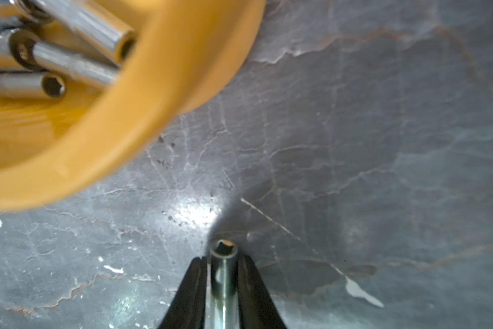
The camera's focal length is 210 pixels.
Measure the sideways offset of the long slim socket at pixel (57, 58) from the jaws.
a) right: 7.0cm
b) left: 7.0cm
b)
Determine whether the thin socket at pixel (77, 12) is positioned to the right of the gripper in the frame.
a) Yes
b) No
b)
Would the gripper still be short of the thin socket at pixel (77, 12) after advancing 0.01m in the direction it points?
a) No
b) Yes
b)
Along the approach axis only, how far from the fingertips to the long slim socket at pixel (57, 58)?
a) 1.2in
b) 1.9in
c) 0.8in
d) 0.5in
a)
